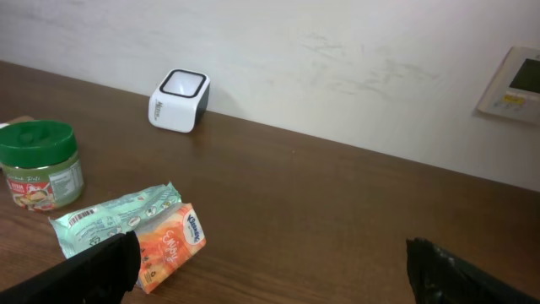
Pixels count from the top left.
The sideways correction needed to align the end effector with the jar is 23.3 cm left.
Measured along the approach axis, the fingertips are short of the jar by 17.3 cm.
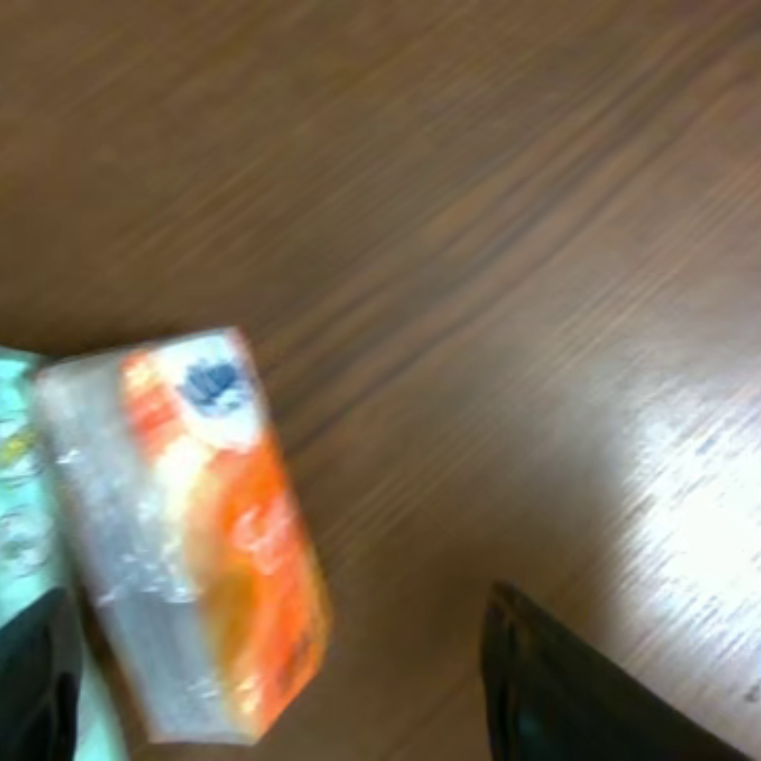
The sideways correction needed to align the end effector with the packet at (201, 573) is 1.4 cm left.
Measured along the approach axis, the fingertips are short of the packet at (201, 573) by 2.6 cm.
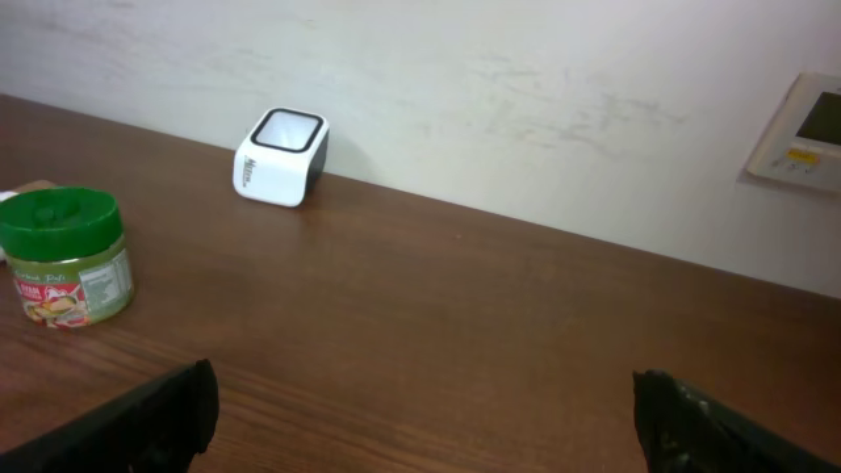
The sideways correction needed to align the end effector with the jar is 23.1 cm left.
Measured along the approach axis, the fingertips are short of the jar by 17.4 cm.
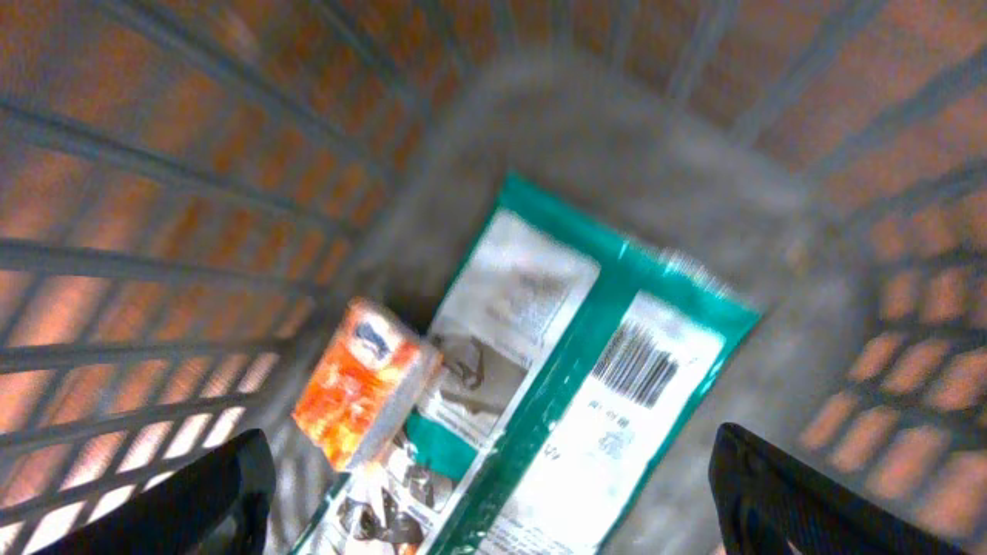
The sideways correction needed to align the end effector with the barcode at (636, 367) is 7.0 cm right.
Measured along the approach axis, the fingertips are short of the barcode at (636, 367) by 13.2 cm.
